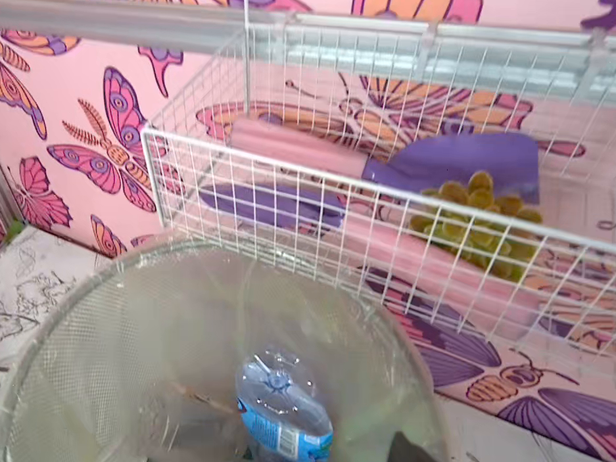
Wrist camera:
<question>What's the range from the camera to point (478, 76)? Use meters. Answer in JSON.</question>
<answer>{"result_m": 0.339}</answer>
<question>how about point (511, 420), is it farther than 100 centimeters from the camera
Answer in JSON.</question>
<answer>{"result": false}</answer>
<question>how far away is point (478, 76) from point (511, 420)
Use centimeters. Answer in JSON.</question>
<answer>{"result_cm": 41.1}</answer>
